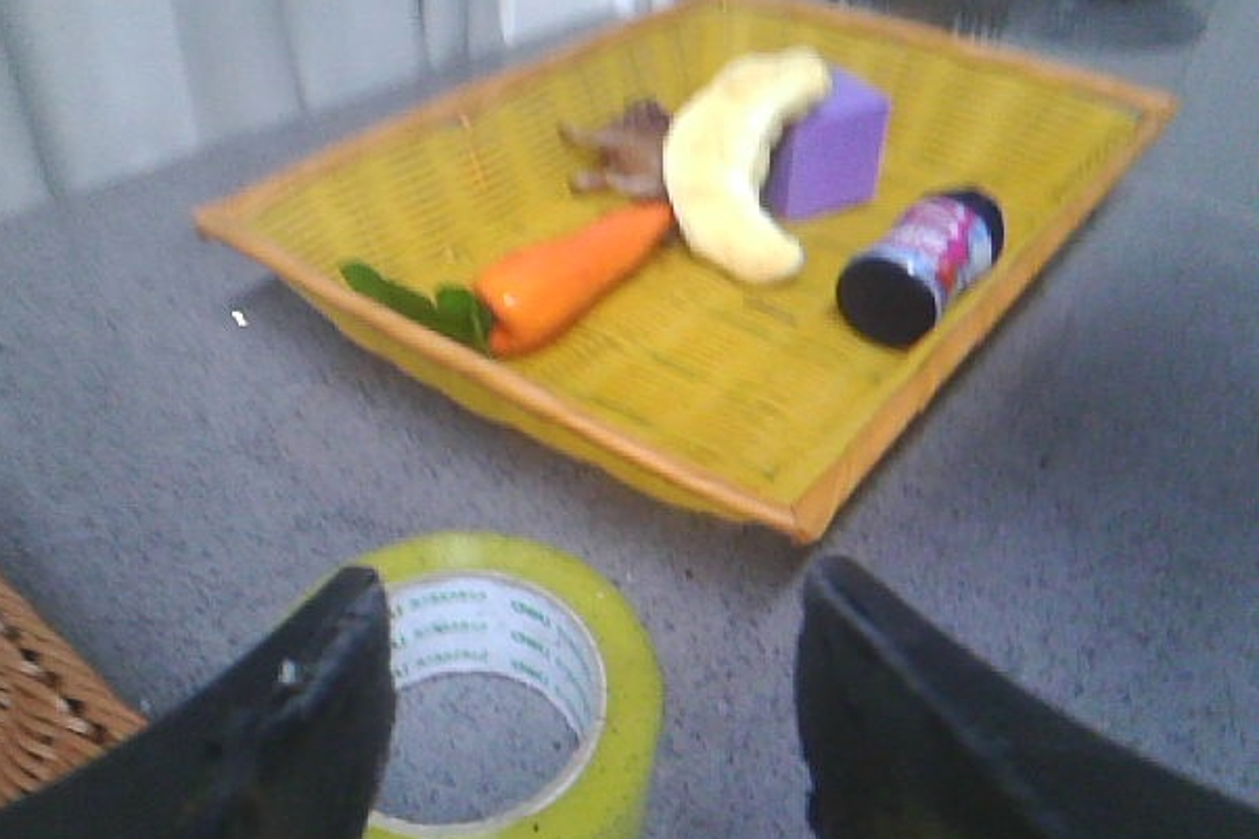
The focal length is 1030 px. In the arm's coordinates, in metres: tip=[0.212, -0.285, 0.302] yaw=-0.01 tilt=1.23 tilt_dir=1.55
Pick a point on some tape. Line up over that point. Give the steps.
Tape: at (486, 603)
Going straight down, the gripper lands: below the picture
Gap right in the picture ≈ -0.021 m
Gap up in the picture ≈ 0.132 m
Picture right, in the arm's axes = (cos(yaw), sin(yaw)) = (cos(-0.01), sin(-0.01)) = (1.000, -0.010)
Picture up, in the arm's axes = (-sin(yaw), cos(yaw)) = (0.010, 1.000)
Move = gap right × picture right + gap up × picture up = -0.021 × (1.000, -0.010) + 0.132 × (0.010, 1.000) = (-0.020, 0.132) m
Goal = tip + move = (0.212, -0.285) + (-0.020, 0.132) = (0.192, -0.153) m
Length of the move = √((-0.020)² + 0.132²) = 0.134 m
Lined up already (within 0.02 m)? 0.134 ≥ 0.02, so no
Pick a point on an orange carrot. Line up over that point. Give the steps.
Orange carrot: at (540, 285)
Going straight down, the gripper lands: below the picture
Gap right in the picture ≈ -0.012 m
Gap up in the picture ≈ 0.295 m
Picture right, in the arm's axes = (cos(yaw), sin(yaw)) = (cos(-0.01), sin(-0.01)) = (1.000, -0.010)
Picture up, in the arm's axes = (-sin(yaw), cos(yaw)) = (0.010, 1.000)
Move = gap right × picture right + gap up × picture up = -0.012 × (1.000, -0.010) + 0.295 × (0.010, 1.000) = (-0.009, 0.295) m
Goal = tip + move = (0.212, -0.285) + (-0.009, 0.295) = (0.203, 0.010) m
Length of the move = √((-0.009)² + 0.295²) = 0.295 m
Lined up already (within 0.02 m)? 0.295 ≥ 0.02, so no
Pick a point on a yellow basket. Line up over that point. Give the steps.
Yellow basket: at (730, 398)
Going straight down, the gripper lands: below the picture
Gap right in the picture ≈ 0.072 m
Gap up in the picture ≈ 0.266 m
Picture right, in the arm's axes = (cos(yaw), sin(yaw)) = (cos(-0.01), sin(-0.01)) = (1.000, -0.010)
Picture up, in the arm's axes = (-sin(yaw), cos(yaw)) = (0.010, 1.000)
Move = gap right × picture right + gap up × picture up = 0.072 × (1.000, -0.010) + 0.266 × (0.010, 1.000) = (0.075, 0.265) m
Goal = tip + move = (0.212, -0.285) + (0.075, 0.265) = (0.287, -0.020) m
Length of the move = √(0.075² + 0.265²) = 0.275 m
Lined up already (within 0.02 m)? 0.275 ≥ 0.02, so no
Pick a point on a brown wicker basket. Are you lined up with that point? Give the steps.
Brown wicker basket: at (15, 708)
Going straight down, the gripper lands: below the picture
Gap right in the picture ≈ -0.133 m
Gap up in the picture ≈ 0.079 m
Picture right, in the arm's axes = (cos(yaw), sin(yaw)) = (cos(-0.01), sin(-0.01)) = (1.000, -0.010)
Picture up, in the arm's axes = (-sin(yaw), cos(yaw)) = (0.010, 1.000)
Move = gap right × picture right + gap up × picture up = -0.133 × (1.000, -0.010) + 0.079 × (0.010, 1.000) = (-0.132, 0.080) m
Goal = tip + move = (0.212, -0.285) + (-0.132, 0.080) = (0.080, -0.205) m
Length of the move = √((-0.132)² + 0.080²) = 0.154 m
Lined up (within 0.02 m)? 0.154 ≥ 0.02, so no
